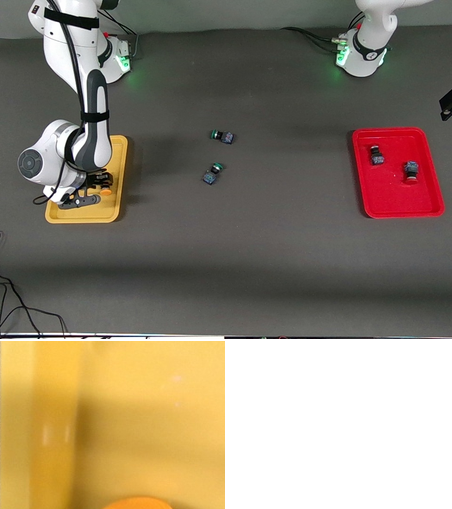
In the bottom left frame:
Judging from the image, how far is the spot at pixel 18,404 from the spot at pixel 170,437 in centimetres? Return JSON.
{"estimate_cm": 7.1}

How far is the spot at pixel 18,404 from where the picture was taken in centimetres? Return JSON.
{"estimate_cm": 14.4}

I want to know how far the spot at pixel 139,402 is from the camera. Give it in centimetres. Return JSON.
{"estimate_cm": 16.4}

Find the depth of the spot at pixel 165,353. Give it in centimetres. Return JSON.
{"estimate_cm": 15.7}

